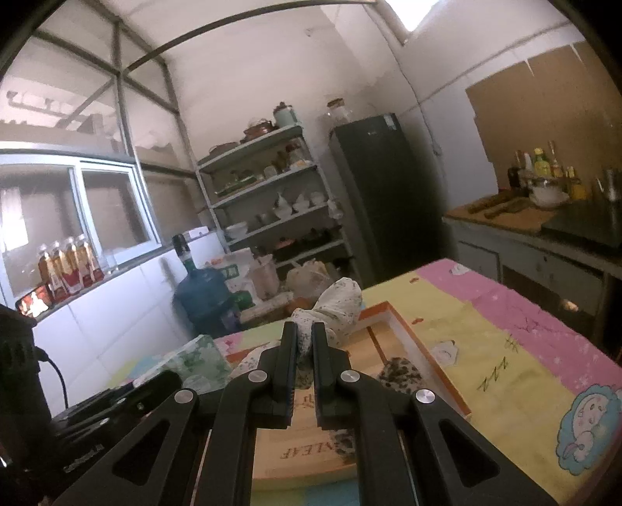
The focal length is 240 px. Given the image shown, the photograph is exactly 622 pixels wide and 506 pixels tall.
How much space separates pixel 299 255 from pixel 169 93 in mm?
2379

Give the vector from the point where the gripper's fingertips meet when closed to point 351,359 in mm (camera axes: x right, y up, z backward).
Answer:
(59, -87, -167)

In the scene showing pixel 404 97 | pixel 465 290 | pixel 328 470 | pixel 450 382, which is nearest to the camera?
pixel 328 470

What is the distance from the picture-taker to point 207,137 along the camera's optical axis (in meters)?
2.072

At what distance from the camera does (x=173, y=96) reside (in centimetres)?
187.6

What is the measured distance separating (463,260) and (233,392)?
1.237 m

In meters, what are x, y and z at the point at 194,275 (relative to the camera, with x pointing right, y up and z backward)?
(-0.538, -0.044, -1.067)

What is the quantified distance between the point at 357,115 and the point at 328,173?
735 millimetres

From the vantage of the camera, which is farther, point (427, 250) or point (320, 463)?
point (427, 250)

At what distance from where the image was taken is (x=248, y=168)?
2148 mm

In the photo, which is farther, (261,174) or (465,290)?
(261,174)

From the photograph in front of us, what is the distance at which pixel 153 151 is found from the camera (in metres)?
1.442

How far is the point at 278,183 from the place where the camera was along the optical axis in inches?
82.30

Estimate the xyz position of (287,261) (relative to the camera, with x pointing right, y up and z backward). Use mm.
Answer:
(-151, 36, -1996)

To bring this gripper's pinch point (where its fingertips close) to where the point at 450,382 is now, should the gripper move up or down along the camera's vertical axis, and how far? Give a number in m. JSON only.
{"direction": "down", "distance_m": 0.064}

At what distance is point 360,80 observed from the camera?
6.413 feet

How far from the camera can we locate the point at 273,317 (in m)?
1.092

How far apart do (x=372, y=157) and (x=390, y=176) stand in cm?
20.2

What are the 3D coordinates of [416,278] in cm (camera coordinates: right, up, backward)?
(21.8, -2.4, -43.7)

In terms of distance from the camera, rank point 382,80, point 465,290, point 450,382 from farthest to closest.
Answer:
1. point 382,80
2. point 465,290
3. point 450,382

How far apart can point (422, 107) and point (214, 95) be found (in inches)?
80.55

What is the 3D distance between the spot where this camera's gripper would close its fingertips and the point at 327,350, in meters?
0.036

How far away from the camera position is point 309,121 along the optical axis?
207.2cm

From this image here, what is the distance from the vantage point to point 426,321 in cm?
30.5

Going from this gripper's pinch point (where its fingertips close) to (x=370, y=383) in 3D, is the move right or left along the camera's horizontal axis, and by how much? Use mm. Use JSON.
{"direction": "right", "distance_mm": 20}

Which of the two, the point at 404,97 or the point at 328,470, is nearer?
the point at 328,470

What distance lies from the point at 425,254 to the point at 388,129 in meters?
1.086
